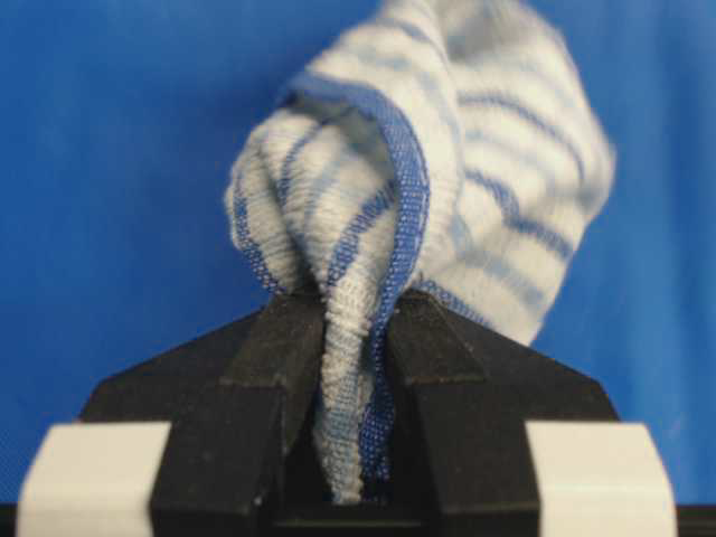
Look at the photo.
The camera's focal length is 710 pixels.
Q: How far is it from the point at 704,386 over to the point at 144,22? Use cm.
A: 25.2
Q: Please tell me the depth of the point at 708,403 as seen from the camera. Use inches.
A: 9.4
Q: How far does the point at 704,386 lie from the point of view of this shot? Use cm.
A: 24.1
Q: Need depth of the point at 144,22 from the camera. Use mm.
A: 289
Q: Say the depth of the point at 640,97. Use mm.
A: 273
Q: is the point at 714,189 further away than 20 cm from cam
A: yes
